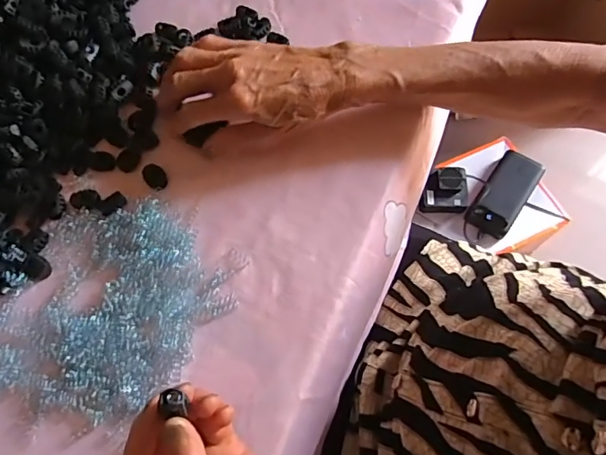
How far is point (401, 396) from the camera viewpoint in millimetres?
376

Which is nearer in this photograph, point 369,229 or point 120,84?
point 369,229

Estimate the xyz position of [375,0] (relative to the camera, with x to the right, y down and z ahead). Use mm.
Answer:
(73, -226, 467)

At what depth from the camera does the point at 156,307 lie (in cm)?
34.7

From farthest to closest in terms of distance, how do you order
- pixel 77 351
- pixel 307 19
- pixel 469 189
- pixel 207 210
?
pixel 469 189, pixel 307 19, pixel 207 210, pixel 77 351

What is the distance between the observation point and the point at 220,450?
0.293m

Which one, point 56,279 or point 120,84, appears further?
point 120,84

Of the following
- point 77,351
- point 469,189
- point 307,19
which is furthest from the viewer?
point 469,189

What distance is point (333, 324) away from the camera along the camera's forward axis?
1.131ft

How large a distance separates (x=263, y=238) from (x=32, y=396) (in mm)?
197

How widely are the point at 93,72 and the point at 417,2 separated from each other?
0.312m

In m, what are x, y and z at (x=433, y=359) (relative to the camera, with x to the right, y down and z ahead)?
(0.105, 0.107, 0.378)

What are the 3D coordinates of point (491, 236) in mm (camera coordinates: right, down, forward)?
(311, 15, 777)

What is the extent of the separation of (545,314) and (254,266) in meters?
0.222

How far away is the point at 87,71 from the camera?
0.411 metres

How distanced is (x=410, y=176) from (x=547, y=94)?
12.3 centimetres

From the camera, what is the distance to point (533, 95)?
14.68 inches

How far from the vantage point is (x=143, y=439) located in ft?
0.873

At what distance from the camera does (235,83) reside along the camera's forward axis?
1.146 ft

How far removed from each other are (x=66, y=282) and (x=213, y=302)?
0.116 meters

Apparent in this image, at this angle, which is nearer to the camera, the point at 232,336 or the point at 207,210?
the point at 232,336

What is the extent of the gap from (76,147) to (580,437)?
42.4 cm

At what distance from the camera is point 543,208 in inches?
31.52
